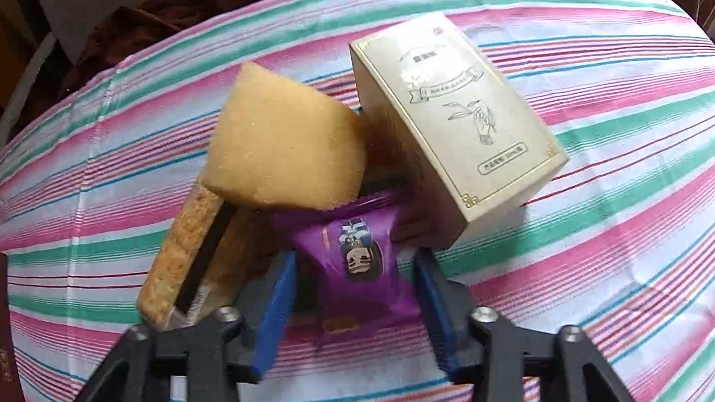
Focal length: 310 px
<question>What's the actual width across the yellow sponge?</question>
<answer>Around 6.4 cm across.</answer>
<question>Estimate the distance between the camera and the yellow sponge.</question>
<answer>Looks like 11.6 cm.</answer>
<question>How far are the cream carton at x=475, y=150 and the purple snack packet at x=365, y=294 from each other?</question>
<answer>~6.6 cm</answer>
